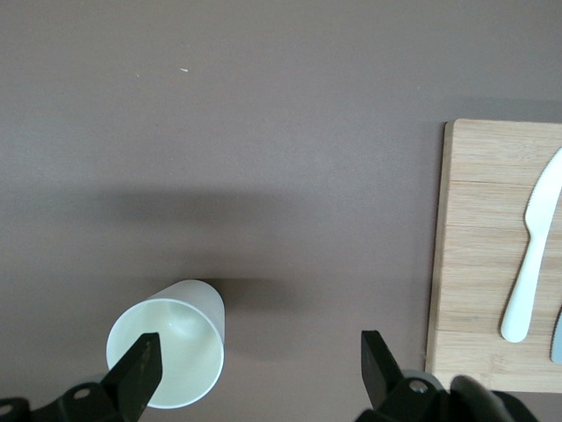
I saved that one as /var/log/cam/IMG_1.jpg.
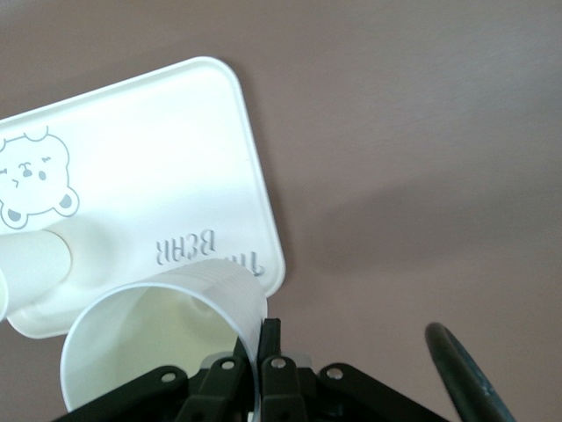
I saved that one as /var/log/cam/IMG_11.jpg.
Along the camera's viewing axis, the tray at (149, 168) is 322 mm out.
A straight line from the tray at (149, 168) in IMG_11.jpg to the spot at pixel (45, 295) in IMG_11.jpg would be 187 mm long.
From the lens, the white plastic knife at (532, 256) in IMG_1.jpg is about 289 mm away.
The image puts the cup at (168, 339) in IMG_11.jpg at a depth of 194 mm.
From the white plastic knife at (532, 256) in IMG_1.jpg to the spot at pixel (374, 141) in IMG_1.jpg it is 168 mm.
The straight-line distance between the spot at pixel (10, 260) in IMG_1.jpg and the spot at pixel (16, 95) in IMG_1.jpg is 141 mm.
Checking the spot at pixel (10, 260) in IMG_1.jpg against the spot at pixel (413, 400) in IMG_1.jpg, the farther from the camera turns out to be the spot at pixel (10, 260) in IMG_1.jpg.
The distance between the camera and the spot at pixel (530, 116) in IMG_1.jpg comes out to 298 mm.
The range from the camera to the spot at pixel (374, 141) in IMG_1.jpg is 295 mm.
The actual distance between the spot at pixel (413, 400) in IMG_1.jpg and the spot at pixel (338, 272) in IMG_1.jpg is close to 206 mm.
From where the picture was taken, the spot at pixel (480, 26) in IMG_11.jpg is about 266 mm away.
